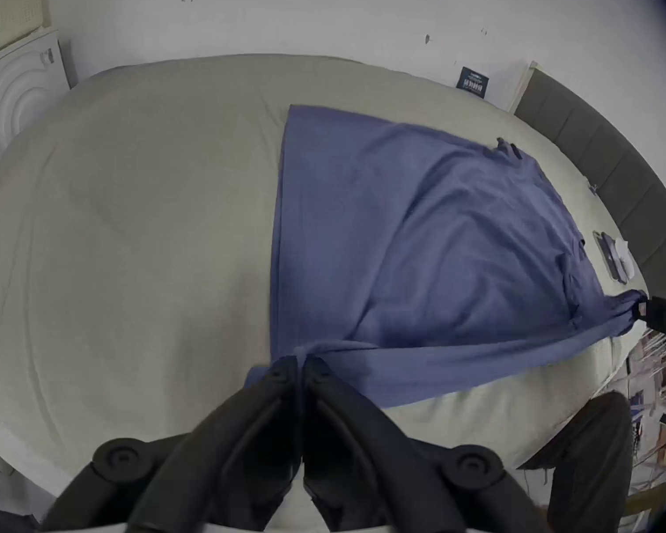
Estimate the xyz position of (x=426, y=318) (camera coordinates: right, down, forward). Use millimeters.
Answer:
(82, 45, 208)

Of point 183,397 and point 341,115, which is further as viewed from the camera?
point 341,115

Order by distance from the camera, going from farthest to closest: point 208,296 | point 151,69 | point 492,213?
point 151,69, point 492,213, point 208,296

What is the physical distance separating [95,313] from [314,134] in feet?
1.077

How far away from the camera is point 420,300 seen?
0.213 metres

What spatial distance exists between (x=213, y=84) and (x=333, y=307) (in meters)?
0.547

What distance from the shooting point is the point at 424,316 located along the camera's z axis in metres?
0.208

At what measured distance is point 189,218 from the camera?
21.2 centimetres

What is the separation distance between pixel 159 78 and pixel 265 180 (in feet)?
2.016

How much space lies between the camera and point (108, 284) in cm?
16.1

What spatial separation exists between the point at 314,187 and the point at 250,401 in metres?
0.226

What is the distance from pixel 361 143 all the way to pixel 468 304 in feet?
0.781

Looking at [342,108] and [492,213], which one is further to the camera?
[342,108]

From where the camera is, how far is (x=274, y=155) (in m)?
0.280

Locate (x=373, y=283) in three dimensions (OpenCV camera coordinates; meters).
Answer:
(0.035, 0.014, 0.213)

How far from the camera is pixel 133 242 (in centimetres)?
18.6

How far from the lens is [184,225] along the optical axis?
207 millimetres

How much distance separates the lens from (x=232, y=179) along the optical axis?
24.8 cm

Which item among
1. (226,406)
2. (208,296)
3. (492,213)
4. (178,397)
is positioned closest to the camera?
(226,406)

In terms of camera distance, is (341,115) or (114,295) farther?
(341,115)

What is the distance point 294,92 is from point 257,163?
10.84 inches

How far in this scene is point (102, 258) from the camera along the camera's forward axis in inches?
6.68

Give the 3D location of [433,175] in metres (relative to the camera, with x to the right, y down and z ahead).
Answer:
(0.137, -0.119, 0.304)
